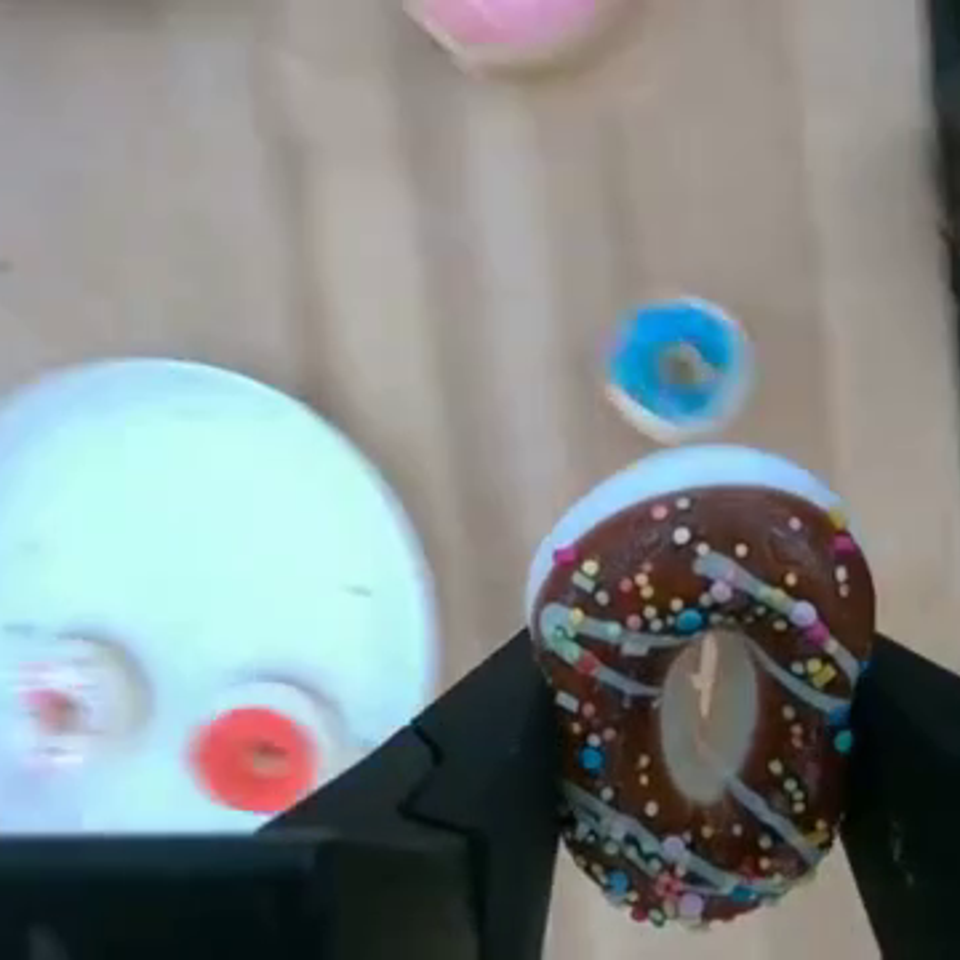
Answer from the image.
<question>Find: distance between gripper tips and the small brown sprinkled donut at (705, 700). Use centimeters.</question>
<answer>2.2 cm</answer>
